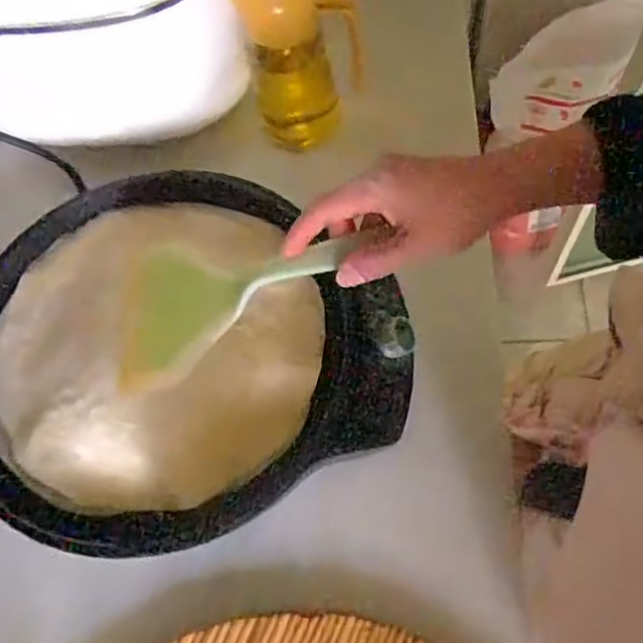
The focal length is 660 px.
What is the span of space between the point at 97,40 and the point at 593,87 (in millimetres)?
732

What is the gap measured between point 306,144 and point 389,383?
0.267 metres

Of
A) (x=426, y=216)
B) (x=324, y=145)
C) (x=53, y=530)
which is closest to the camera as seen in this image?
(x=426, y=216)

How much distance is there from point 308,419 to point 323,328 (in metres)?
0.067

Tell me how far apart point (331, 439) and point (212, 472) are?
0.280ft

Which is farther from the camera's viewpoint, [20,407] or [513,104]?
[513,104]

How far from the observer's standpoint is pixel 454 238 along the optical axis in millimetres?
379

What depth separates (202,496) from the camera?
1.542 ft

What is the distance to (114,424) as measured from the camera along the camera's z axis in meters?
0.476

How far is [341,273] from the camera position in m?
0.413

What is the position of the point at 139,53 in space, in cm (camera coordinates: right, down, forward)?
(-14.6, -22.7, 55.6)

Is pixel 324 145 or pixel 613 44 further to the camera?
pixel 613 44

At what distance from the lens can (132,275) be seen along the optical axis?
521 millimetres

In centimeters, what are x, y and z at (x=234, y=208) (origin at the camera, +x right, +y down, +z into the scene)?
(-6.9, -9.9, 56.2)

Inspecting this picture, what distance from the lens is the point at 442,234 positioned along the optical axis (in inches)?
14.94

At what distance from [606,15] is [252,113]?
0.650 meters

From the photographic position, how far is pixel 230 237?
520mm

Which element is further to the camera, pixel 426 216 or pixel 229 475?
pixel 229 475

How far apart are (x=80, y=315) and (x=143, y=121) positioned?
18.9cm

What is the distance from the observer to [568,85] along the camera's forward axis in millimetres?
948

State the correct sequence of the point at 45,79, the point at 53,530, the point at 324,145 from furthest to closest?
1. the point at 324,145
2. the point at 45,79
3. the point at 53,530

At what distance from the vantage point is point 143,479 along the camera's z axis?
470mm

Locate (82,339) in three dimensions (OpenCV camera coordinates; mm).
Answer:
(-167, 8, 508)
